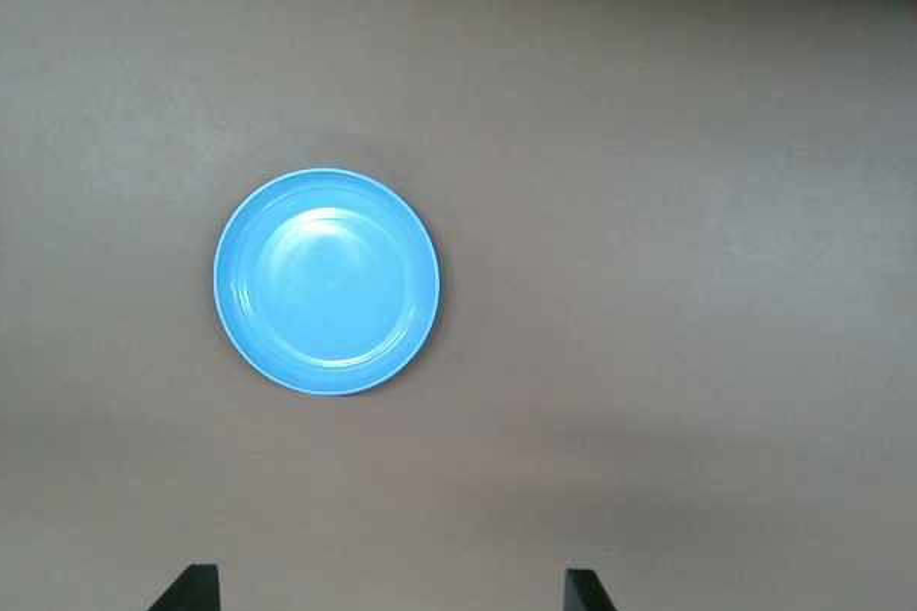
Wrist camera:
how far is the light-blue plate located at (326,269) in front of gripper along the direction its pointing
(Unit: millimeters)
384 mm.
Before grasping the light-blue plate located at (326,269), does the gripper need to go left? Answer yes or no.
Yes.
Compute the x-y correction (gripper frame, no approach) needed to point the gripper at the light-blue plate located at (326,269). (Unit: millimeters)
Left 84 mm / up 104 mm.
